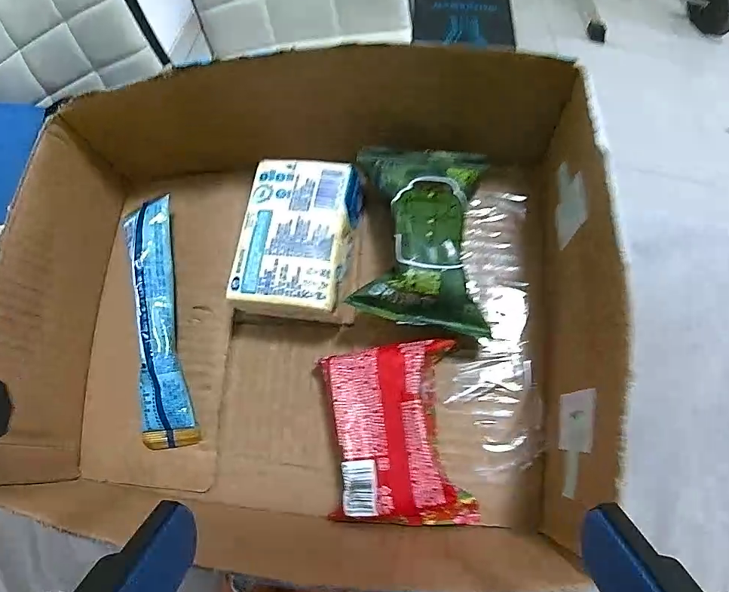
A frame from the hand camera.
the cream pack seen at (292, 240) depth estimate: 9.8 in
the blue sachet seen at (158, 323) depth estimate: 10.3 in
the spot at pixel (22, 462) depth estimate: 8.5 in
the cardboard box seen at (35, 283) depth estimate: 9.6 in
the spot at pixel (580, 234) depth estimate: 8.3 in
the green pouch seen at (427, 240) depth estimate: 9.0 in
